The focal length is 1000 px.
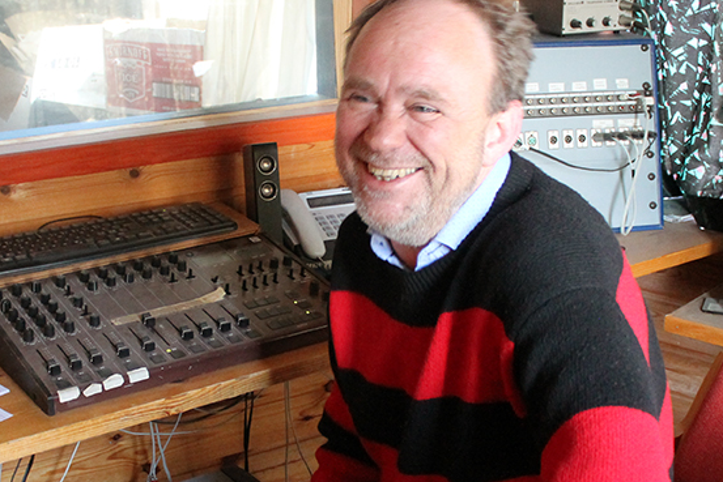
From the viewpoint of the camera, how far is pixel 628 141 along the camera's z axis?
7.67ft

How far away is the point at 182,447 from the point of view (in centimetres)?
223

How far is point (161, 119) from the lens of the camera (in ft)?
6.76

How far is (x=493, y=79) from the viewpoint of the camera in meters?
1.28

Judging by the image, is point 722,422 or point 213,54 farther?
point 213,54

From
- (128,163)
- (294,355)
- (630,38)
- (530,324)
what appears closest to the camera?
(530,324)

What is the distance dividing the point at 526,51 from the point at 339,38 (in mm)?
1005

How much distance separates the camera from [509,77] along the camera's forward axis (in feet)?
4.27

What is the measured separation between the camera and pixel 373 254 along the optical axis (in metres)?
1.37

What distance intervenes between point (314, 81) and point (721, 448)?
1.33 metres

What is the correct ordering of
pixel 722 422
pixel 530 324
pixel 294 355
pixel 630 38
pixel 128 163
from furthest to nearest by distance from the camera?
pixel 630 38 > pixel 128 163 > pixel 294 355 > pixel 722 422 > pixel 530 324

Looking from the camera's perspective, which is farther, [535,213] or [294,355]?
[294,355]

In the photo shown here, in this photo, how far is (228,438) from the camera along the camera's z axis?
2302mm

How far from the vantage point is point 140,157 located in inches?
77.7

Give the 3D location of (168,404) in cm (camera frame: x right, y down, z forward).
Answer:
(-28, 23, 142)

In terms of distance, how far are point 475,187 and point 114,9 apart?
1.07m

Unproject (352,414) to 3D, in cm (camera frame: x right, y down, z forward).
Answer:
(-1, 25, 142)

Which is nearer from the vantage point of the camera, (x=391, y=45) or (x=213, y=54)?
(x=391, y=45)

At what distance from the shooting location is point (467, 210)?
125cm

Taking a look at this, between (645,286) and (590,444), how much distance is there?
174 centimetres

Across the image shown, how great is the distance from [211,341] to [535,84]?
1.10 metres

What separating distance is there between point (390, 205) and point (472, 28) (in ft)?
0.79

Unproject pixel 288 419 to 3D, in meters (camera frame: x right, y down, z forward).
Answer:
(-0.18, 0.43, 2.39)
